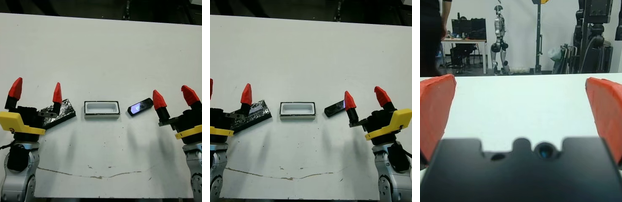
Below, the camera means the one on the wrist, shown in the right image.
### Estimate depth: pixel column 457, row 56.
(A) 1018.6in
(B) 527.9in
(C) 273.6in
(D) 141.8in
D

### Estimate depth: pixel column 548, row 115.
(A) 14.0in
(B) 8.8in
A

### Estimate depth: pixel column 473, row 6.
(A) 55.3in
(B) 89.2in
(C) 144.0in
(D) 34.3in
C

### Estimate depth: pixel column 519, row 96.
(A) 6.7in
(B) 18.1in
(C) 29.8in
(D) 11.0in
B

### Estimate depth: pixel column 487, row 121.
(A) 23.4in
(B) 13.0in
B

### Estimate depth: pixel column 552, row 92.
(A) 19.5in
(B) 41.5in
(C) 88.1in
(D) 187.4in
A

